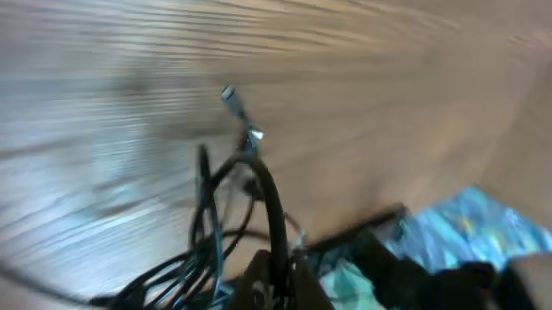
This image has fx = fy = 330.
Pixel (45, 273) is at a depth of 28.6 centimeters.
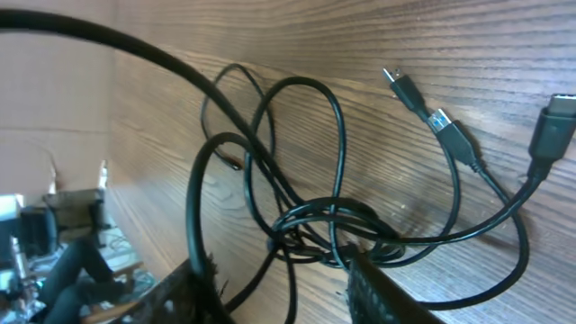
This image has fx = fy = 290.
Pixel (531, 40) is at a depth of 17.5 centimeters.
